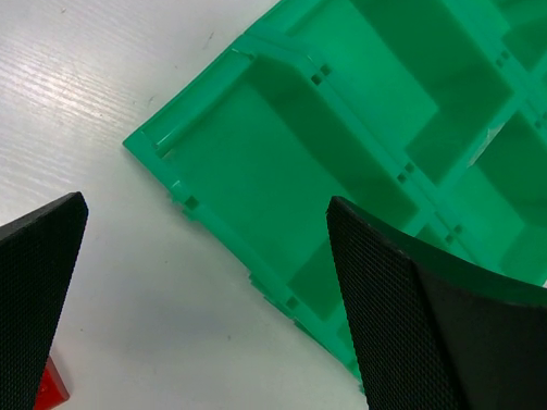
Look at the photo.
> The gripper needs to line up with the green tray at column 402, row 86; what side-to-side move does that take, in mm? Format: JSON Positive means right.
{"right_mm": 164}
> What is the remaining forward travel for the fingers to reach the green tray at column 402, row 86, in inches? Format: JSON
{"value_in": 8.1}
